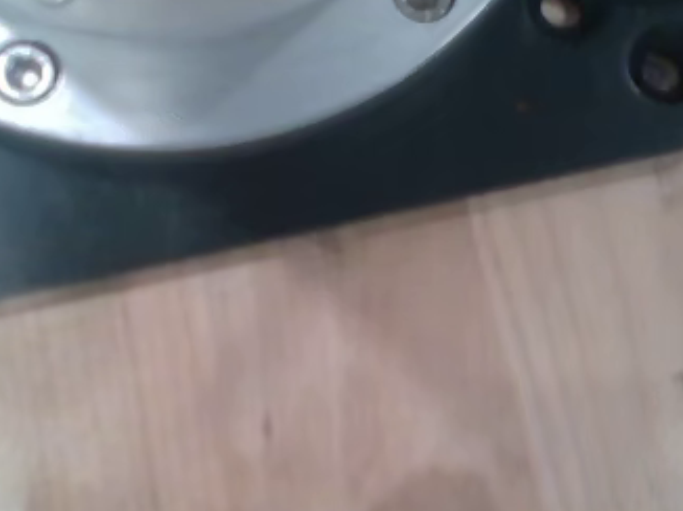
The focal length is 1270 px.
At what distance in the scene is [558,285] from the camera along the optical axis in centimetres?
18.8

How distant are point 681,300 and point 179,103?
8.0 centimetres

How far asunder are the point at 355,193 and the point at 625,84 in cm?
4.7

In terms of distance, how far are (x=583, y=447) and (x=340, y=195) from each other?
0.053m

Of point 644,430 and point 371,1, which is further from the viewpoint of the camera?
point 644,430

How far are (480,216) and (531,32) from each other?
32 millimetres

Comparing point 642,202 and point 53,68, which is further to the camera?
point 642,202

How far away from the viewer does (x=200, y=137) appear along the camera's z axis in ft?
0.535

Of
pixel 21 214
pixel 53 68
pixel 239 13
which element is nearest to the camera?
pixel 239 13

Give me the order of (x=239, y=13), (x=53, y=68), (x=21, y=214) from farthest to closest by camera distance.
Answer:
(x=21, y=214)
(x=53, y=68)
(x=239, y=13)

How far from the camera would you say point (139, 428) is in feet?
0.602

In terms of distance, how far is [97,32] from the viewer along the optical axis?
13.4 cm

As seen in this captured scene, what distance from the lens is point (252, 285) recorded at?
0.610 ft

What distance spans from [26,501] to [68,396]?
15 mm

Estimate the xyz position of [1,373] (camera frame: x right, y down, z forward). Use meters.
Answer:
(-0.048, 0.017, 0.183)

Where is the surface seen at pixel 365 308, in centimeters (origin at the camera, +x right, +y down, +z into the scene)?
(0.4, 0.8, 18.6)

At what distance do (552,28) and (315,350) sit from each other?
0.058 m

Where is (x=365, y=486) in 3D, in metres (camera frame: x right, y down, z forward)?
(0.003, 0.033, 0.184)

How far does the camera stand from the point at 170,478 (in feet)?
0.601

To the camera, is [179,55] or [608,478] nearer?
[179,55]

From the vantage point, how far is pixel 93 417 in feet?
0.602

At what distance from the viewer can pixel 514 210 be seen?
0.189 m

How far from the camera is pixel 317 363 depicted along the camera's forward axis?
0.608 ft
